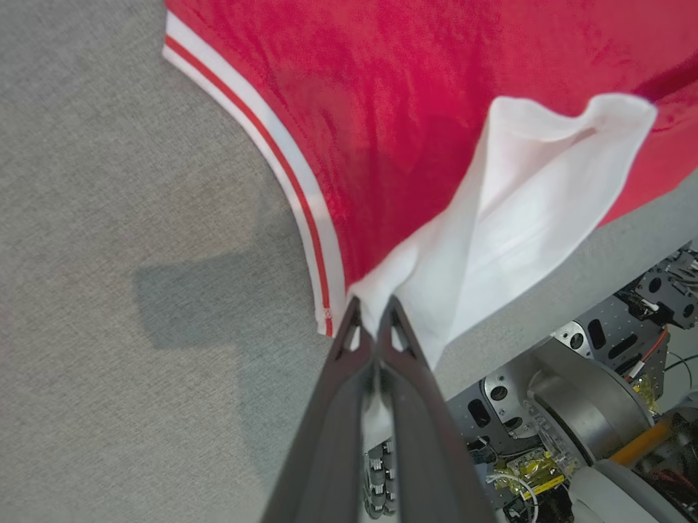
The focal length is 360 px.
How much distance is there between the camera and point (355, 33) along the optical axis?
156mm

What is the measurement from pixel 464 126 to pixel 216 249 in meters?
0.132

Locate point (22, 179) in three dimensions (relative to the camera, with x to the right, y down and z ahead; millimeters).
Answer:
(-128, -32, 148)

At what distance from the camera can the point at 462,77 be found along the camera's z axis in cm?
16.8

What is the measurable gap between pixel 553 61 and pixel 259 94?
0.477 ft

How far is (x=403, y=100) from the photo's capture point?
166 millimetres

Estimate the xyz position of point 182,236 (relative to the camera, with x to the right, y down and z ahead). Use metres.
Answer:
(-0.074, -0.011, 0.167)

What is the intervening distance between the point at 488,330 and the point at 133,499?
0.235 meters

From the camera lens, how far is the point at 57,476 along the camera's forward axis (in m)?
0.185

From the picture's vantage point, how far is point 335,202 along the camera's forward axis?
0.573 feet

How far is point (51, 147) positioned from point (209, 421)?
0.148m

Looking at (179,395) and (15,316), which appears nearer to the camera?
(15,316)

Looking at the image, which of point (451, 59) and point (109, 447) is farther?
point (109, 447)

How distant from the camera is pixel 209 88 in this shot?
0.154 meters

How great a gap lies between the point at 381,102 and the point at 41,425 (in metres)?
0.222

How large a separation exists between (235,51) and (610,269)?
26.1 cm

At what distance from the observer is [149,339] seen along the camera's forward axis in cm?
17.6

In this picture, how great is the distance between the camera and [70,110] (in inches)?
5.77

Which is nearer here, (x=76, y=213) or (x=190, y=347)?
(x=76, y=213)

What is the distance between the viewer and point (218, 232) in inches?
6.69

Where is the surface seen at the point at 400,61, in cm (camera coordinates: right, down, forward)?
(2.3, -9.0, 16.1)
